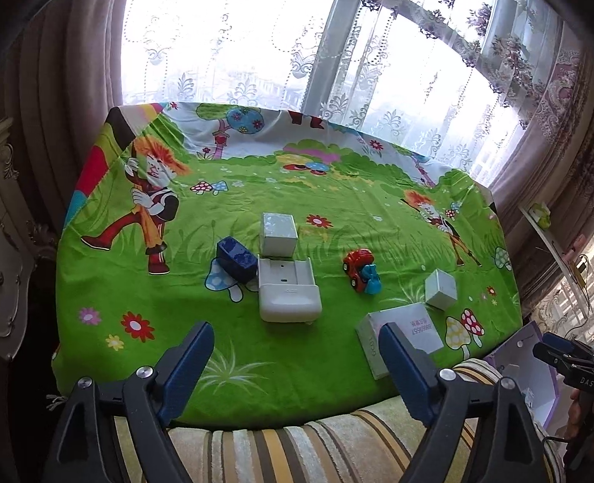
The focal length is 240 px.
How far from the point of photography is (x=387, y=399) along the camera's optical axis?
0.20 metres

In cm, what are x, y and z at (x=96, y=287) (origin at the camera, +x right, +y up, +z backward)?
(-19.6, -4.1, -16.8)

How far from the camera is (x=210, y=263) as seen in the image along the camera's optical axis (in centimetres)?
26.5

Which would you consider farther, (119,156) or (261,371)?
(119,156)

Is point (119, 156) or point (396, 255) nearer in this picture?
point (119, 156)

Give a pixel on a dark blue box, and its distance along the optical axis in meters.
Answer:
[238,258], 0.248 meters

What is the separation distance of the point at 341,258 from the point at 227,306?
0.550 ft

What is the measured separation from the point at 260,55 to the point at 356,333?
682 millimetres

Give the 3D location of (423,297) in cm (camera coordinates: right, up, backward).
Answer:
(18.9, -8.1, -31.2)

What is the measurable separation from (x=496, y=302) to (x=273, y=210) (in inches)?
18.62

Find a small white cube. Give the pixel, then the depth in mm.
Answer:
(441,289), 284 mm

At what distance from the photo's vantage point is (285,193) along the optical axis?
1.333 ft

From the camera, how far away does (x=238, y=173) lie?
1.393ft

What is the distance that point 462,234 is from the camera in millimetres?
499

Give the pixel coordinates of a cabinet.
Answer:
(6, 261)

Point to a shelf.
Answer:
[546,235]

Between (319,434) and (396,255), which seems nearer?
(319,434)

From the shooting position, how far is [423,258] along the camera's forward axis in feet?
1.23

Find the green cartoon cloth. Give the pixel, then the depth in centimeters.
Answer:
(300,207), 38.6 centimeters

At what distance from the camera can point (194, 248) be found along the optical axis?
27.6 cm

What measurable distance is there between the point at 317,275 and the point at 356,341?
0.10m

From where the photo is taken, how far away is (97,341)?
0.14 meters
